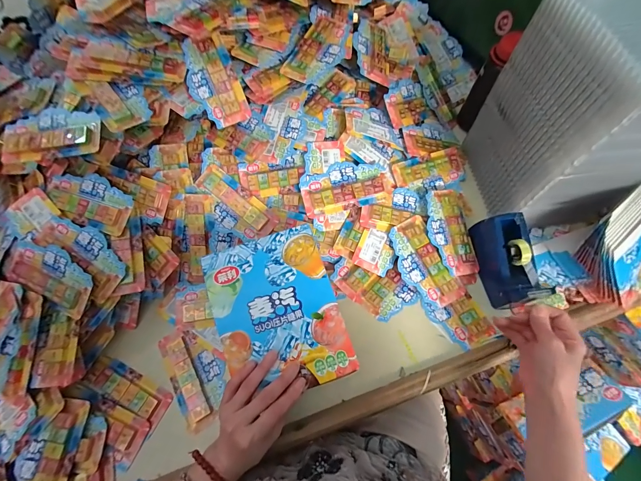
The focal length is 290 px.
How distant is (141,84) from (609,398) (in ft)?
3.147

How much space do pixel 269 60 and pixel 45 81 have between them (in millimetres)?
362

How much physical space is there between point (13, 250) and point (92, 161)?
17.6 cm

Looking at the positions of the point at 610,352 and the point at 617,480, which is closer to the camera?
the point at 610,352

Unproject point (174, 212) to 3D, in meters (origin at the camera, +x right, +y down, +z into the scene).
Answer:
(-0.233, -0.044, 0.456)

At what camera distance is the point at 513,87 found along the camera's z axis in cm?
41.0

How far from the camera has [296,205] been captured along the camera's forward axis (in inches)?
19.14

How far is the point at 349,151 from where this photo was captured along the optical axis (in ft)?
1.577

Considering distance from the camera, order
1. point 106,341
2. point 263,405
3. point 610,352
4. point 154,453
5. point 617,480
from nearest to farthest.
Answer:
point 263,405, point 106,341, point 154,453, point 610,352, point 617,480

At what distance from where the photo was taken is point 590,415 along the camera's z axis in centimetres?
50.7

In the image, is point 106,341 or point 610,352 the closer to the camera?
point 106,341

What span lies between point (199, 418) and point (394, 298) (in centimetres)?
33.6

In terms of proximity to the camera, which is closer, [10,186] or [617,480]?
[10,186]

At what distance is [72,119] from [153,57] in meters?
0.150

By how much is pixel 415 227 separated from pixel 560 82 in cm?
24.6

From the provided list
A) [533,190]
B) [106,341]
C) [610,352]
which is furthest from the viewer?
[610,352]

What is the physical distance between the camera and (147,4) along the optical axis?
0.431 metres

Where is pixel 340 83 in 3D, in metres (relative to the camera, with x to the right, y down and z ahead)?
(0.035, -0.278, 0.506)

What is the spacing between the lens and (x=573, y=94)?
325mm

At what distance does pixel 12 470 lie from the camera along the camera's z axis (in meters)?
0.374

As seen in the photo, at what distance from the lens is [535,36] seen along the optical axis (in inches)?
14.27

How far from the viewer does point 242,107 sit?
463mm

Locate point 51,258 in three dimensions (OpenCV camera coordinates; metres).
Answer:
(-0.384, 0.026, 0.408)
